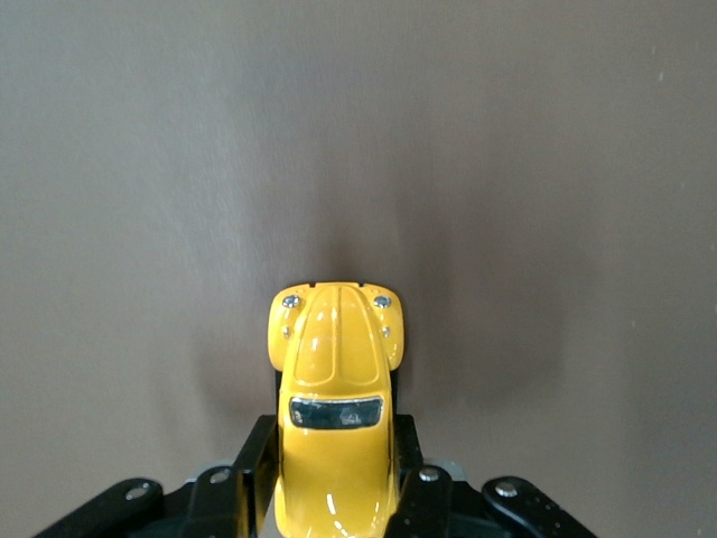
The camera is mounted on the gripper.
Find how much deeper the surface at 247,314 is than the car at 334,405 in this image. Reply in plain English.
Answer:
About 2.3 centimeters further away.
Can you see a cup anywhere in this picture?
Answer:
No
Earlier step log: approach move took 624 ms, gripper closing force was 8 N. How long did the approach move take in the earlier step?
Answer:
624 ms
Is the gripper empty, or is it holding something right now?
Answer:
Holding something
How far into the scene is the surface at 353,248, counting from the camera? Reply in plain English.
Answer:
16.0 centimeters from the camera.
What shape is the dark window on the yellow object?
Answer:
It is a wide, roughly rectangular shape with rounded corners.
Next, the distance between the car at 334,405 and the surface at 138,132. Reply in plain English.
Answer:
Looks like 11.5 centimeters.
